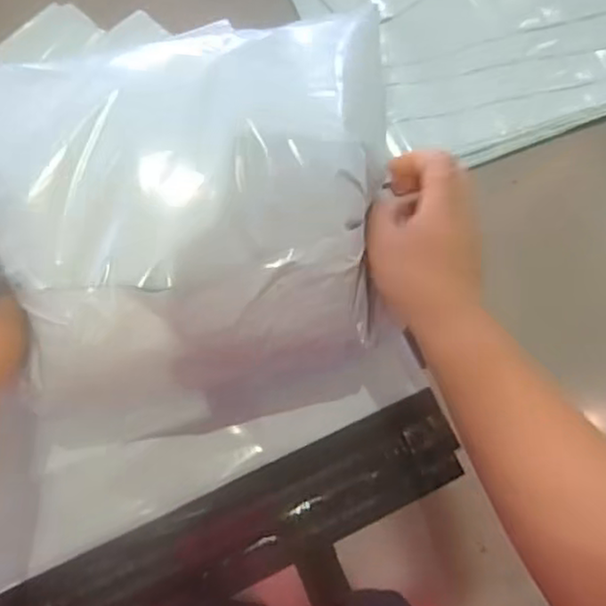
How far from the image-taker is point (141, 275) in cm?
42.9

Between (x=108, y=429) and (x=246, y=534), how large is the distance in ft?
0.442

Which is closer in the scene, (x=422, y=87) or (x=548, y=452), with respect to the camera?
(x=548, y=452)

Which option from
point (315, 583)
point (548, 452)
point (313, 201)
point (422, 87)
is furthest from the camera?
point (422, 87)

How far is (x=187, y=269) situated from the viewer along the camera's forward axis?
43.1 centimetres

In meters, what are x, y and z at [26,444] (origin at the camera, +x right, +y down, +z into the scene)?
(-0.219, 0.111, 0.513)

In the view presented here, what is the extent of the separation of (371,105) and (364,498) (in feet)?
0.996

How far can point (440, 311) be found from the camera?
0.421 metres

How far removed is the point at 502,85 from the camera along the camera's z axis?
672 millimetres

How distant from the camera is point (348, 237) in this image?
46.2 centimetres

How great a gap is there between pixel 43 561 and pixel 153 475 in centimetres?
10.1

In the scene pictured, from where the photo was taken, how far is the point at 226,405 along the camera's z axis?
1.761ft

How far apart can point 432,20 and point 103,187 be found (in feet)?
1.319

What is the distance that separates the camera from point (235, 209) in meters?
0.443

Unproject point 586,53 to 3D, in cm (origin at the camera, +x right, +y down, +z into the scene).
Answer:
(27.0, -24.2, 68.9)

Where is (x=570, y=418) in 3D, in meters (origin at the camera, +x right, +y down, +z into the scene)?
(0.136, 0.060, 0.368)

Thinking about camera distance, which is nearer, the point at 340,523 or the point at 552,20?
the point at 340,523

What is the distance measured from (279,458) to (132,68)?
0.312m

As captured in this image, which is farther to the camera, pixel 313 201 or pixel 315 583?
pixel 315 583

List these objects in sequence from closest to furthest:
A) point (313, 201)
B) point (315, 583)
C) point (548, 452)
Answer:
point (548, 452) < point (313, 201) < point (315, 583)

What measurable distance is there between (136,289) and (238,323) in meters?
0.069

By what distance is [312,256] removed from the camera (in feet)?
1.482

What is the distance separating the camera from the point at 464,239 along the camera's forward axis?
45.6cm
